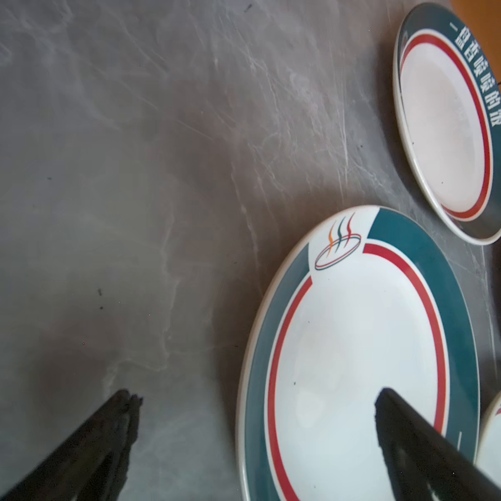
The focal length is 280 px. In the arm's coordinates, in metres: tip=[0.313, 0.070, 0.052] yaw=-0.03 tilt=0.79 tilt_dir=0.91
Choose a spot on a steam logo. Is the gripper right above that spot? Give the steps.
Steam logo: at (340, 251)
Where the gripper would land: (204, 375)
Gap right in the image ≈ 0.079 m
Gap up in the image ≈ 0.057 m
Image right, in the arm's axes = (cos(yaw), sin(yaw)) = (cos(-0.03), sin(-0.03)) = (1.000, -0.030)
Image up, in the arm's axes = (-sin(yaw), cos(yaw)) = (0.030, 1.000)
Move = gap right × image right + gap up × image up = 0.079 × (1.000, -0.030) + 0.057 × (0.030, 1.000) = (0.081, 0.055) m
Target = tip + move = (0.313, 0.070) + (0.081, 0.055) = (0.394, 0.125) m
Distance to move = √(0.081² + 0.055²) = 0.098 m
Lined up (within 0.02 m)? 0.098 ≥ 0.02, so no
